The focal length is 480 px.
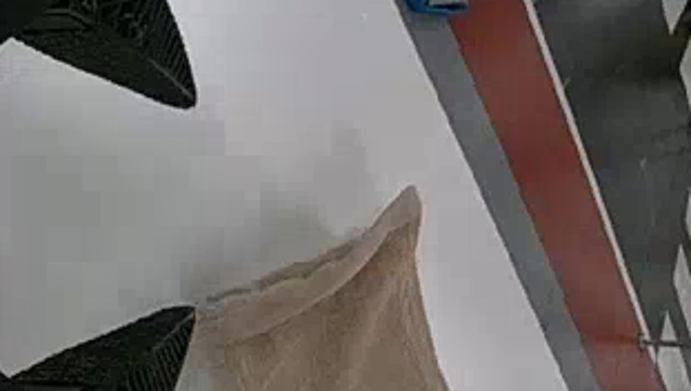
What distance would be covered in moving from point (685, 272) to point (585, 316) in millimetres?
2418

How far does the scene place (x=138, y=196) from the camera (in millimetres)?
248

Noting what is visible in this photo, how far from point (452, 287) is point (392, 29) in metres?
0.227

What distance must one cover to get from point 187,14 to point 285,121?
0.083 meters

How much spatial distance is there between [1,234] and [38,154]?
38 mm

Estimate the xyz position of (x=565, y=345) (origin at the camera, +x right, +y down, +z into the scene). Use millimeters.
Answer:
(1092, 745, 2298)

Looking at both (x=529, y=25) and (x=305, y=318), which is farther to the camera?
(x=529, y=25)

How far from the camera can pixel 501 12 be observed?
235.4 centimetres

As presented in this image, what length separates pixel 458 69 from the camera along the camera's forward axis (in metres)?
1.996

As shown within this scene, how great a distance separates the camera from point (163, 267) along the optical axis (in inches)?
9.87

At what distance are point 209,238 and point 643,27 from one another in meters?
5.307

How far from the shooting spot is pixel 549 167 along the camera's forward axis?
8.094ft

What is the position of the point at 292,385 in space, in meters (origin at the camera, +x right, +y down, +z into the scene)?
(-0.030, 0.107, 0.271)

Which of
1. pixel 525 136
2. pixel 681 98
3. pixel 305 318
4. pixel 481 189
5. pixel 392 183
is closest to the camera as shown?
pixel 305 318

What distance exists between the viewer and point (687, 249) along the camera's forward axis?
14.105 ft

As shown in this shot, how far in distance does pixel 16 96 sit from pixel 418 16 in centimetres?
180.4

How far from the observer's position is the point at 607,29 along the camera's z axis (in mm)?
3573

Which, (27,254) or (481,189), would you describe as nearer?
(27,254)

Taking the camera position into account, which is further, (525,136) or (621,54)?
(621,54)

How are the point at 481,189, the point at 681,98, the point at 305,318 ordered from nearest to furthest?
the point at 305,318, the point at 481,189, the point at 681,98

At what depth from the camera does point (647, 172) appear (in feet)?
12.357

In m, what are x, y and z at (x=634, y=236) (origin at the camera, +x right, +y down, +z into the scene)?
(2.064, 0.294, 3.292)

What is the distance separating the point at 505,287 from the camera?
47.0cm
